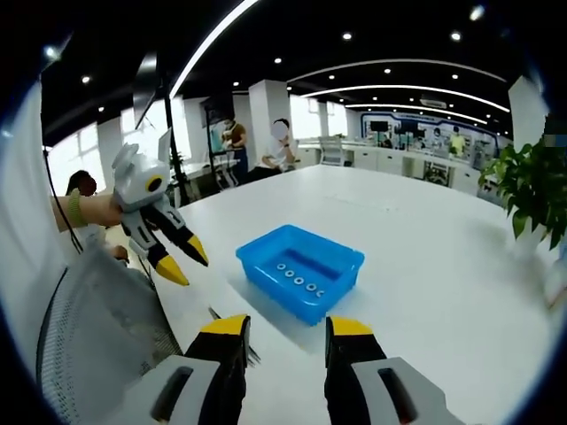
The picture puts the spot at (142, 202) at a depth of 7.8 inches.
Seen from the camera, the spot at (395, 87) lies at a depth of 119.0 inches.
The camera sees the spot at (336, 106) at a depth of 204.8 inches.
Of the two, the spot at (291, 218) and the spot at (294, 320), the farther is the spot at (291, 218).
